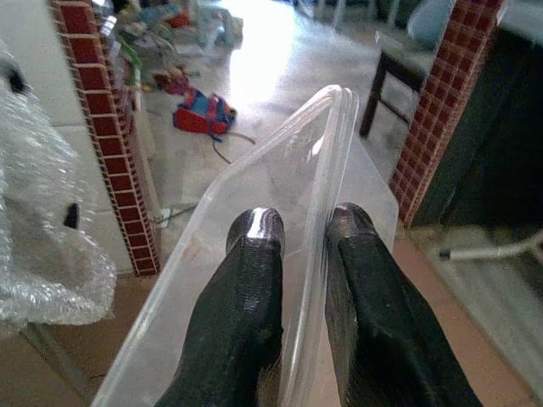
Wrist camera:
Looking through the camera, the surface at (x=167, y=240) is about 41.3 inches away.
Of the two, the surface at (x=58, y=85) and the surface at (x=408, y=144), the one nearest the camera is the surface at (x=58, y=85).
Along the optical axis, the surface at (x=486, y=364) is offset behind the surface at (x=267, y=175) by 27.5 inches.
Looking through the camera, the surface at (x=143, y=270) is about 37.0 inches away.
The surface at (x=97, y=131) has a depth from the camera of 26.4 inches.
The distance from the surface at (x=97, y=131) to the surface at (x=486, y=364) is 41.0 inches.
The distance from the surface at (x=143, y=270) to the surface at (x=408, y=144) is 35.0 inches.
